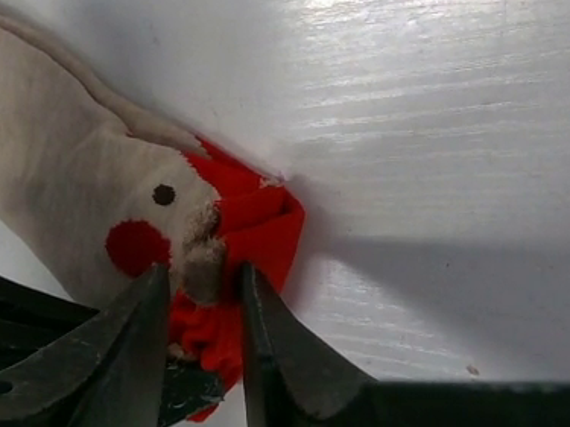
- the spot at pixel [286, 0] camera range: 14.5 centimeters
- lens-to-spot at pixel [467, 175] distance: 13.4 centimeters
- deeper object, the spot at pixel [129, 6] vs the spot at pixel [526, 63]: The spot at pixel [129, 6]
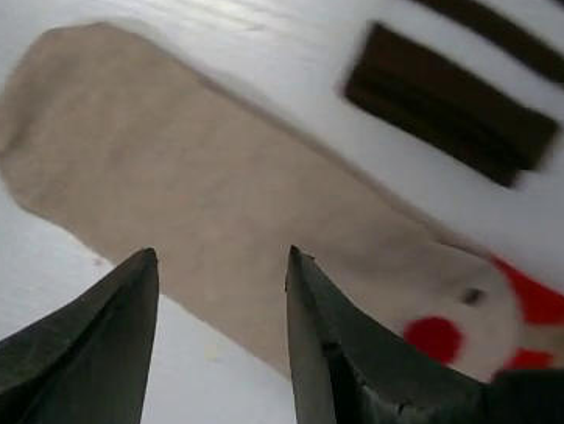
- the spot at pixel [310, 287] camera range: 11.9 centimeters
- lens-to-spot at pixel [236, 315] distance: 24.1 centimeters
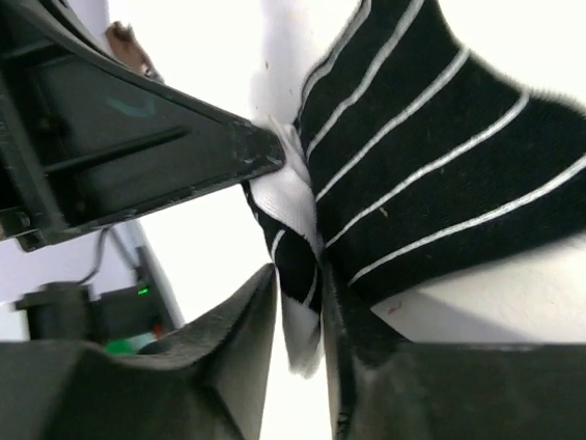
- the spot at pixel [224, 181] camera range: 15.2 centimeters
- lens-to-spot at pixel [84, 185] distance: 15.1 centimeters
